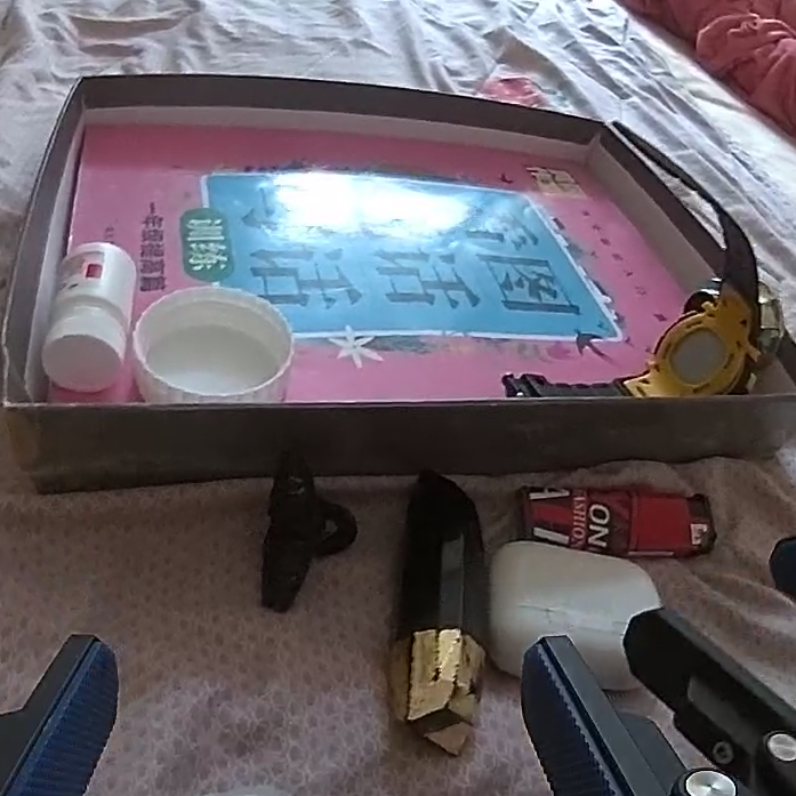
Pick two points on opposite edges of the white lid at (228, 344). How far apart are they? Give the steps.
Physical size: about 5.0 cm
Endpoints: (131, 346), (292, 343)
Apparent size = sqrt((292 - 131)^2 + (346 - 343)^2) = 161 px
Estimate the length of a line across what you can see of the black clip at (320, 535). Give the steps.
Physical size: about 2.5 cm
Endpoints: (266, 529), (354, 540)
Apparent size = sqrt((354 - 266)^2 + (540 - 529)^2) = 89 px
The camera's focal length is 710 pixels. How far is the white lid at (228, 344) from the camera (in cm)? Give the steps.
Depth = focal length * physical size / apparent size = 710 * 5.0 / 161 = 22.0 cm
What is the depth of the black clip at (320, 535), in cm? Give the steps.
Depth = focal length * physical size / apparent size = 710 * 2.5 / 89 = 19.9 cm
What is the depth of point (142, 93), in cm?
31.0
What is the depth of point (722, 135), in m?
0.513
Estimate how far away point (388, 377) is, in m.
0.238
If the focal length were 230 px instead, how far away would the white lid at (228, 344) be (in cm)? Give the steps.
Depth = focal length * physical size / apparent size = 230 * 5.0 / 161 = 7.1 cm
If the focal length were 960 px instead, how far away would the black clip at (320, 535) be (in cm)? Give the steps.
Depth = focal length * physical size / apparent size = 960 * 2.5 / 89 = 27.0 cm
